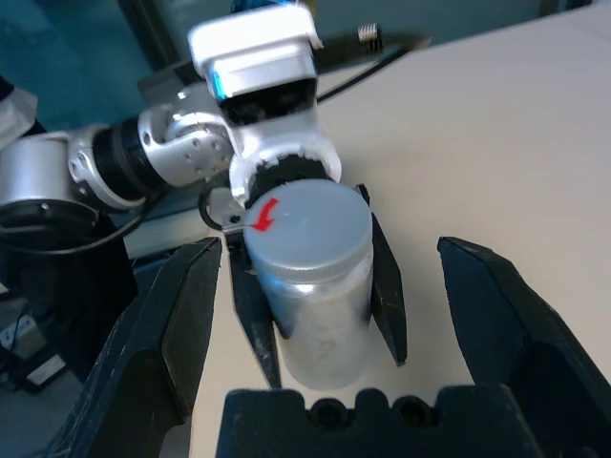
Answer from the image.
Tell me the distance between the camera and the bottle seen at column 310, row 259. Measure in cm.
About 13.4cm.
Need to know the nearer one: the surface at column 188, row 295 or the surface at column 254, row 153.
The surface at column 188, row 295.
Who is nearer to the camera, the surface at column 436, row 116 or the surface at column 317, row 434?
The surface at column 317, row 434.
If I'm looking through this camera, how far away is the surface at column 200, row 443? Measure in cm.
About 26.6cm.
